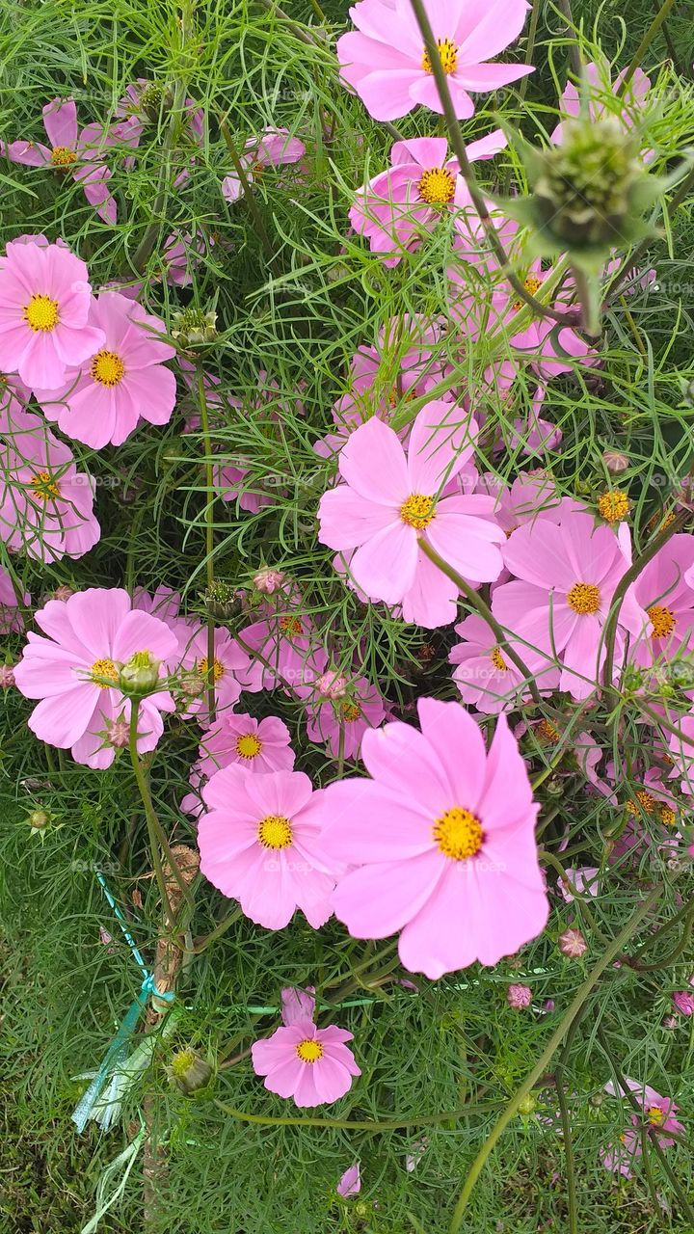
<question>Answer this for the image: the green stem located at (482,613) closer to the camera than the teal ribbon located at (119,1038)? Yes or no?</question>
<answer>yes</answer>
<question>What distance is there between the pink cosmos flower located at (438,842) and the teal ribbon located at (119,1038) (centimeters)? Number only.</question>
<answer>27.3</answer>
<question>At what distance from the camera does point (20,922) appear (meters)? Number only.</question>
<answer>0.651</answer>
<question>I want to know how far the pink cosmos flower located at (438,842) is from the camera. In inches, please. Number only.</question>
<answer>15.4</answer>
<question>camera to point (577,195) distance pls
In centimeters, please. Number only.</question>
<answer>30.3</answer>
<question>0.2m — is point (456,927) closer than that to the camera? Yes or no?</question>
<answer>no</answer>
